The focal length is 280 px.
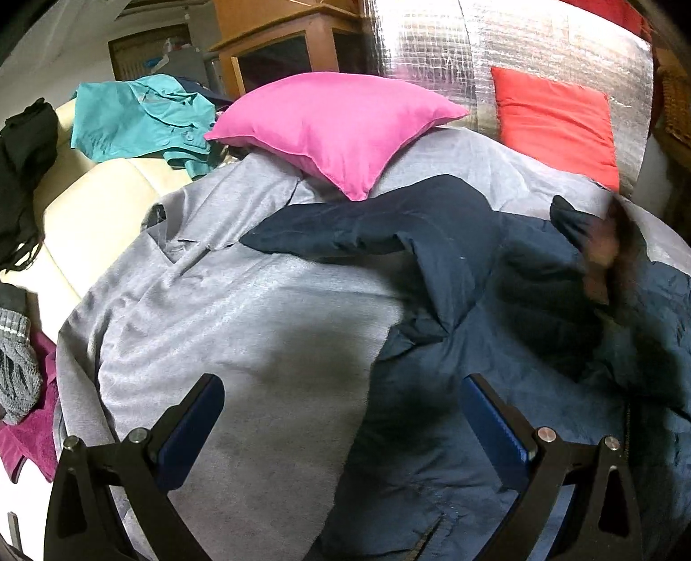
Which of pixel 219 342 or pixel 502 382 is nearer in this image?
pixel 502 382

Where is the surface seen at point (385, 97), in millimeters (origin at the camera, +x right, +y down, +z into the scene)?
(68, -309, 388)

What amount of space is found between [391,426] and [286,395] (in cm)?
8.9

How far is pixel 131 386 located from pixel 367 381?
0.268 m

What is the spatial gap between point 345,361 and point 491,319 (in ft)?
0.443

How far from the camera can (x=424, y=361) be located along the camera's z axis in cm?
20.1

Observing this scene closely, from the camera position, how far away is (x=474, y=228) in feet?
0.712

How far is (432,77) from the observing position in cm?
69.4

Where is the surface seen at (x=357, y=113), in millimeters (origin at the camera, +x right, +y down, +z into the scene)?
(19, -254, 365)

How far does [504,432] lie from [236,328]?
264mm

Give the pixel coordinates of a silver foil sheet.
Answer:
[476, 46]

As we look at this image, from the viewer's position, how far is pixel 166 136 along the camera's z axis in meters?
0.452

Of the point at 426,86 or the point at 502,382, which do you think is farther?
the point at 426,86

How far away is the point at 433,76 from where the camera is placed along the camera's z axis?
69.1 cm

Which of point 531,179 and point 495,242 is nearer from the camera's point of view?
point 495,242

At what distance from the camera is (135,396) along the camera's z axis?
22.1cm

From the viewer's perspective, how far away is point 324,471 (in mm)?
160

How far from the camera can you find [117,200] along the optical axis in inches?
14.47
